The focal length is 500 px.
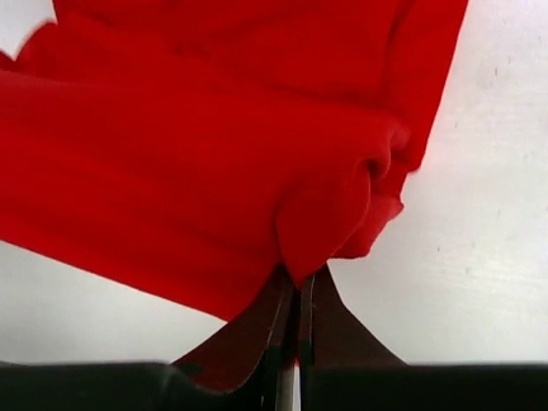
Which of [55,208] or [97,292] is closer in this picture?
[55,208]

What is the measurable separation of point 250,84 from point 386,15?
0.082 meters

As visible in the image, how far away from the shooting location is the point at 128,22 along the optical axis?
30.8 centimetres

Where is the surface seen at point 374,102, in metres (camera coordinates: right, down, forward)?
(0.054, -0.055, 0.266)

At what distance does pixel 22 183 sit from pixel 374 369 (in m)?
0.181

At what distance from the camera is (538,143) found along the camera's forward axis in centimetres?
25.4

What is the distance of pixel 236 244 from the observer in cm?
16.8

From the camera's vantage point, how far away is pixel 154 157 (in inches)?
7.00

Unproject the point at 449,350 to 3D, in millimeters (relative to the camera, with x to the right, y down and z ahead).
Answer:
(111, 92, 307)

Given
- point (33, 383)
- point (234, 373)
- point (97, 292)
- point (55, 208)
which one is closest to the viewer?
point (33, 383)

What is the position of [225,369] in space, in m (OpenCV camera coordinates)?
(-0.007, 0.024, 0.074)

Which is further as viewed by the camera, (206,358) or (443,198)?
(443,198)

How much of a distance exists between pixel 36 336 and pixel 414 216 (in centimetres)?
34.0

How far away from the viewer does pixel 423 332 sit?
31.0 centimetres

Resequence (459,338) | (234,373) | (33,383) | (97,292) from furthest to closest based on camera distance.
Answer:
(97,292), (459,338), (234,373), (33,383)

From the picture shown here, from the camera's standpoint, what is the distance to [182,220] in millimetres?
173

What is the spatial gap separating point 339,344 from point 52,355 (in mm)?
425

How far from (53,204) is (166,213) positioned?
0.042 meters

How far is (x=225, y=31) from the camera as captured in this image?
11.37 inches

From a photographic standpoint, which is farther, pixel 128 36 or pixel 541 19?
pixel 128 36

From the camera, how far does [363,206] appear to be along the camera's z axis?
0.519ft

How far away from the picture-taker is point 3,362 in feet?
1.543

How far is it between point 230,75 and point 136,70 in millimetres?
56
